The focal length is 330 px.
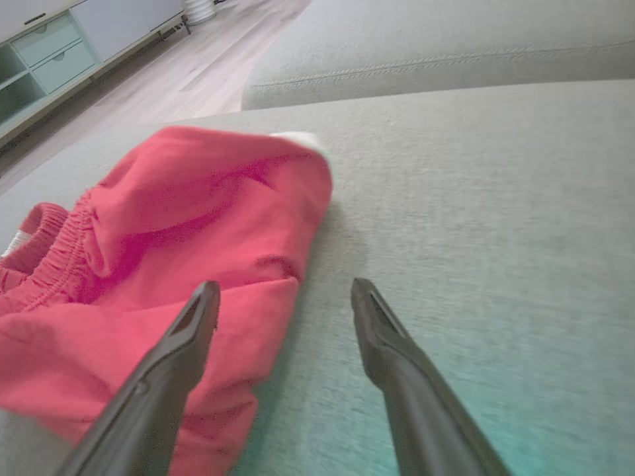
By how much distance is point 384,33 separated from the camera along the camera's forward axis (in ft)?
1.538

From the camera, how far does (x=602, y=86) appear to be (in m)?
0.248

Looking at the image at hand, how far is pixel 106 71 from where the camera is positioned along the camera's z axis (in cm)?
217.9

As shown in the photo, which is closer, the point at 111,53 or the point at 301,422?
the point at 301,422

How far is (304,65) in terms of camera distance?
0.494 m

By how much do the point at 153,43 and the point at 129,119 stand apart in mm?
1676

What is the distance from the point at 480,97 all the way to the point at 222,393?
0.882 ft

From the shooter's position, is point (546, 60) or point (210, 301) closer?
point (210, 301)

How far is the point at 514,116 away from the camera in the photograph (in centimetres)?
22.6

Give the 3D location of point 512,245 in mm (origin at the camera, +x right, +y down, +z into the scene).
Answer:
(82, 4, 146)

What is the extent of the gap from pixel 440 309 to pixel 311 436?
2.72 inches

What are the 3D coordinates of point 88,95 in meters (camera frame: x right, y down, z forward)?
(-1.622, -1.023, 2.202)

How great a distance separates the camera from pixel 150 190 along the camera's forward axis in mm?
124

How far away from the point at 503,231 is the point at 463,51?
35.1 cm

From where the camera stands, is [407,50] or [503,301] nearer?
[503,301]

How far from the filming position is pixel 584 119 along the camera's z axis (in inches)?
8.19

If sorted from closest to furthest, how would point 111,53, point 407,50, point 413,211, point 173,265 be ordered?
point 173,265 < point 413,211 < point 407,50 < point 111,53

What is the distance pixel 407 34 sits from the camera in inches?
17.86

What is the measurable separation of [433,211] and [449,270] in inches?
1.51

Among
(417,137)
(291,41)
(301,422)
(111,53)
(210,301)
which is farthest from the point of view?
(111,53)

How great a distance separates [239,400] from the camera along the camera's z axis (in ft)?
0.337

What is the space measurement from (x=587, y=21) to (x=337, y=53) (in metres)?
0.284

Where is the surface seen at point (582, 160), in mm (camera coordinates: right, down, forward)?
(132, -38, 177)
